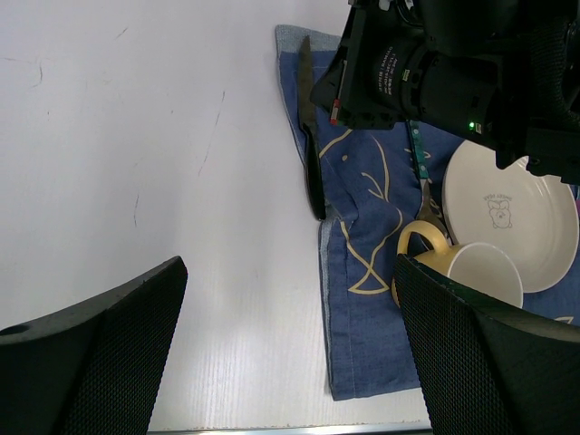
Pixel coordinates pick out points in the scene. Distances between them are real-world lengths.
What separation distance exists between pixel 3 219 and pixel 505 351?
1.189 ft

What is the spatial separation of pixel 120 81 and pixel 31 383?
0.344m

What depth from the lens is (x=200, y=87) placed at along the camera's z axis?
360 mm

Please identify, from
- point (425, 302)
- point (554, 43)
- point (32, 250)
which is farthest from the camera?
point (32, 250)

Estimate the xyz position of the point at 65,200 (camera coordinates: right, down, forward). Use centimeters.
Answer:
(-20.0, -1.7, 30.8)

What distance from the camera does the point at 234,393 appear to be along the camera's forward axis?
316mm

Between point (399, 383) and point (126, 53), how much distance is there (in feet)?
1.389

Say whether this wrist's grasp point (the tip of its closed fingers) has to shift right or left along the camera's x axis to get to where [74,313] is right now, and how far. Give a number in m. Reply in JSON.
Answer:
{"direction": "left", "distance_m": 0.053}

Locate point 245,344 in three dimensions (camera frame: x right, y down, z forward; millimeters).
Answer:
(-44, 115, 326)

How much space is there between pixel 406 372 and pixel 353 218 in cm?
16.4

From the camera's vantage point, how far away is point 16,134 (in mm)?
307

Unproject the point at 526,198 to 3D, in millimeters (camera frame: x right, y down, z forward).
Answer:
(292, -27, 440)

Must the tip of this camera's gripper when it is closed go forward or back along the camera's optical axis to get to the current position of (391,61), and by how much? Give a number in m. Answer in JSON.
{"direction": "forward", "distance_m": 0.071}

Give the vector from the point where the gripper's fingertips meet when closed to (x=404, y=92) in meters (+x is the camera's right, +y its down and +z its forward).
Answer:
(0.071, -0.097, 0.069)

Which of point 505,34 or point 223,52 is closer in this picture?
point 505,34

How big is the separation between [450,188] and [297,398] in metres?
0.277

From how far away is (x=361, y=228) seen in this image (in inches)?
13.76

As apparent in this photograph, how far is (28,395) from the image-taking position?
6.2 cm

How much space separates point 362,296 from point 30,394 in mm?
321

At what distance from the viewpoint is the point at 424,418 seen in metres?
0.358

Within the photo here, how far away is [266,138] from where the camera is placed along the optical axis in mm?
368

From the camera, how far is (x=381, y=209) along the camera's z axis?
0.343 m

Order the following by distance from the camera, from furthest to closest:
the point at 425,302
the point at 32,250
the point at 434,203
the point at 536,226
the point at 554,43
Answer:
1. the point at 536,226
2. the point at 434,203
3. the point at 32,250
4. the point at 554,43
5. the point at 425,302

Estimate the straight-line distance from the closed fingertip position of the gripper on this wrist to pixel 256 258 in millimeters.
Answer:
197

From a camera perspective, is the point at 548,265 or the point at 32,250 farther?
the point at 548,265

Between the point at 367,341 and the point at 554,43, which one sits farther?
the point at 367,341

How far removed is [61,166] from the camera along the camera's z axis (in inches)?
12.29
